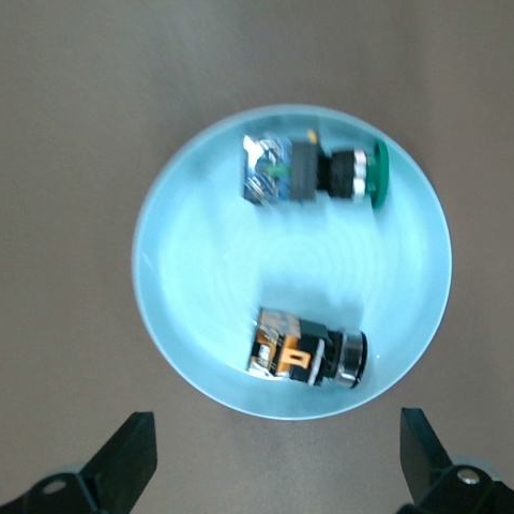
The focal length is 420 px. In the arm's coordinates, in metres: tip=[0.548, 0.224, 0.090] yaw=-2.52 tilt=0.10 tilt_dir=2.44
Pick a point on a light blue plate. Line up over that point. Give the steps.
Light blue plate: at (339, 262)
Spot straight below the gripper: (284, 350)
Offset right in the picture ~ 0.034 m
Offset up in the picture ~ 0.042 m
Picture right, in the arm's axes = (cos(yaw), sin(yaw)) = (cos(-2.52), sin(-2.52)) = (-0.813, -0.582)
Picture up, in the arm's axes = (-sin(yaw), cos(yaw)) = (0.582, -0.813)
Move = offset right * picture right + offset up * picture up = 0.034 * (-0.813, -0.582) + 0.042 * (0.582, -0.813) = (-0.003, -0.054) m
Target = tip + move = (0.548, 0.224) + (-0.003, -0.054) = (0.545, 0.170) m
Distance to move = sqrt((-0.003)**2 + (-0.054)**2) = 0.054 m
Already lined up (within 0.02 m)? 0.054 >= 0.02, so no
